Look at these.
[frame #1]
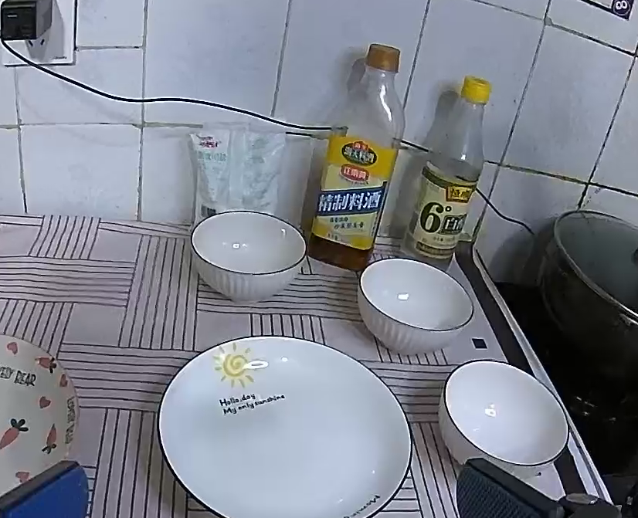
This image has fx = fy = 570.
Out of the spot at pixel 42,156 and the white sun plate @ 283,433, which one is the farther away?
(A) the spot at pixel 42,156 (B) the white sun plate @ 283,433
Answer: (A)
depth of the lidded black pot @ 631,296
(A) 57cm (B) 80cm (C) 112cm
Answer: (A)
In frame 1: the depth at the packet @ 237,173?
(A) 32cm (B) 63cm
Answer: (B)
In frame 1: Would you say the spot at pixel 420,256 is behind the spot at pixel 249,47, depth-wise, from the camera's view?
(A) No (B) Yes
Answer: (B)
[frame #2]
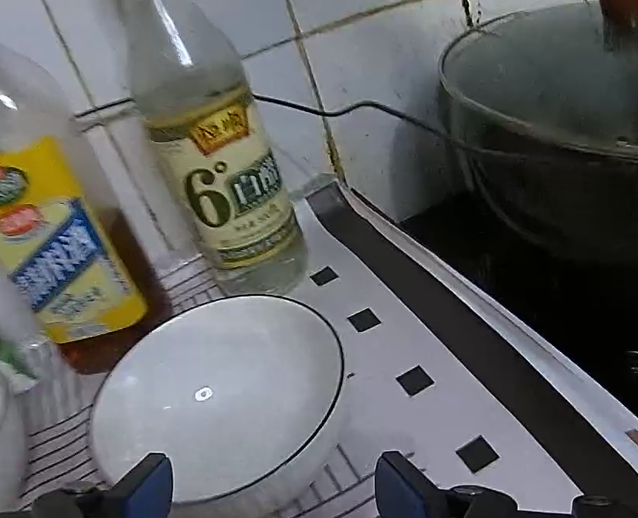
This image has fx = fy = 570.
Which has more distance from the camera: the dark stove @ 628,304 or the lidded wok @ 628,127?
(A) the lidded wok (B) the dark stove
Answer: (B)
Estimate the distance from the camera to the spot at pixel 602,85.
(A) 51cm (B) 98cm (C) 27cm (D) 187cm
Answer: (C)
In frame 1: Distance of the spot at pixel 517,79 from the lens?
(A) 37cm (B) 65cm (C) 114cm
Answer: (B)
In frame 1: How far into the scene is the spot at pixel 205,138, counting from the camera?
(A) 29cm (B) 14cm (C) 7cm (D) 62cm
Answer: (D)
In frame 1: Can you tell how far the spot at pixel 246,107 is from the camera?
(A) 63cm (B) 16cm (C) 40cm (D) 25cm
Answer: (A)
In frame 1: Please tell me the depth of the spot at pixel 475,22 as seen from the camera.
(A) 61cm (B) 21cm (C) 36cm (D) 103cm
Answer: (A)
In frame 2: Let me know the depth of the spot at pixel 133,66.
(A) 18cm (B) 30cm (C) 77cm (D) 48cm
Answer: (B)
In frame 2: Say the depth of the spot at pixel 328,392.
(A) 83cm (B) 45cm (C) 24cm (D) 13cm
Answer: (C)
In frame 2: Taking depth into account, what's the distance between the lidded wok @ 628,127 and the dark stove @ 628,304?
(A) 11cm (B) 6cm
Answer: (A)
